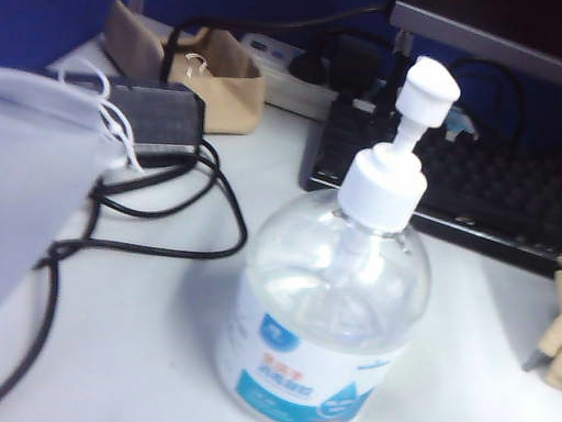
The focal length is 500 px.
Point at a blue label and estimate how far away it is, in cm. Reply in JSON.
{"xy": [279, 339], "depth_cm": 20.3}
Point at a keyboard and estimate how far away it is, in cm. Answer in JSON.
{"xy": [518, 207], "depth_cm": 42.3}
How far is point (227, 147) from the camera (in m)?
0.413
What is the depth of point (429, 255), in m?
0.395
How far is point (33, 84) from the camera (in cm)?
27.2
